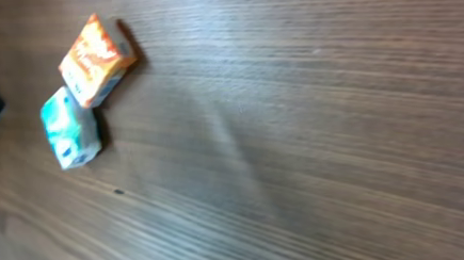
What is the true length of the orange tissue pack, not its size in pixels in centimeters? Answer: 7.6 centimetres
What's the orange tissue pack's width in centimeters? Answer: 5.2 centimetres
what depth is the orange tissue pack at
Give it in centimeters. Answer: 30.8 centimetres
